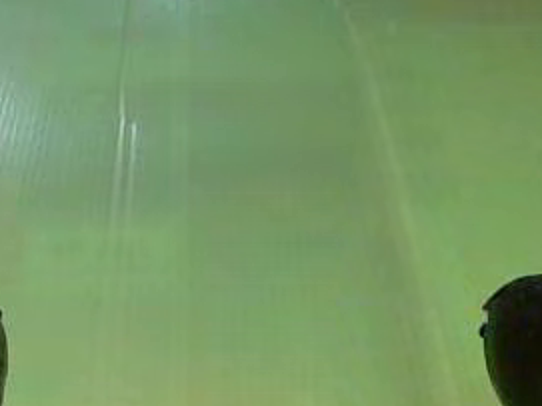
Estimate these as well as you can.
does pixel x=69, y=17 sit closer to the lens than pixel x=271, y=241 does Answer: Nope
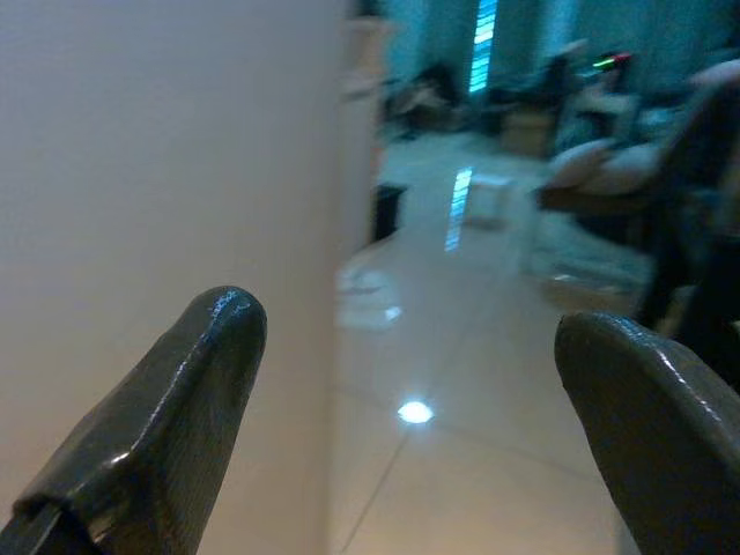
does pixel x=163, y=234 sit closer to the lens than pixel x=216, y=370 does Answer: Nope
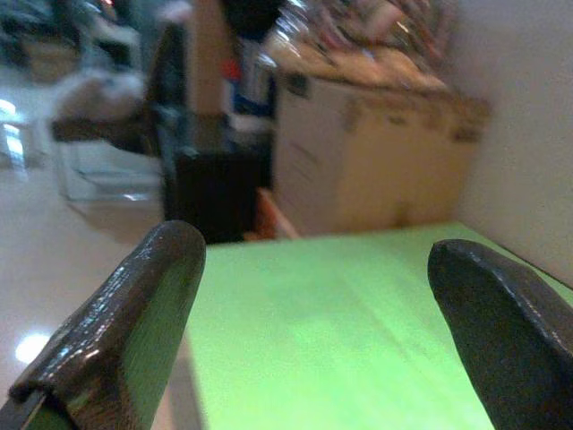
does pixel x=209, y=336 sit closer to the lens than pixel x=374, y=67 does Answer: Yep
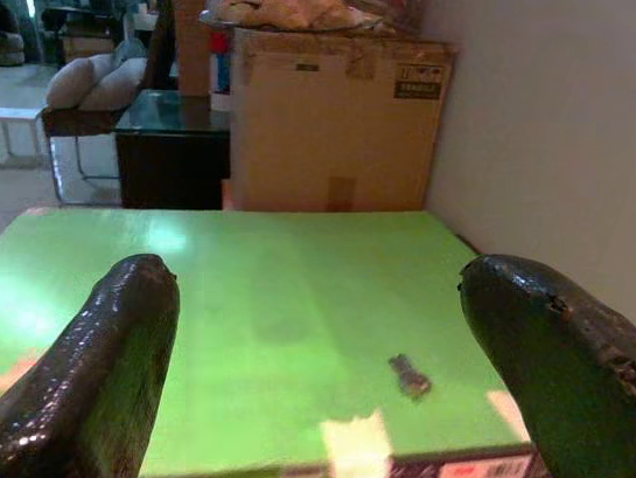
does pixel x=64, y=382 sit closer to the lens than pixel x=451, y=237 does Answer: Yep
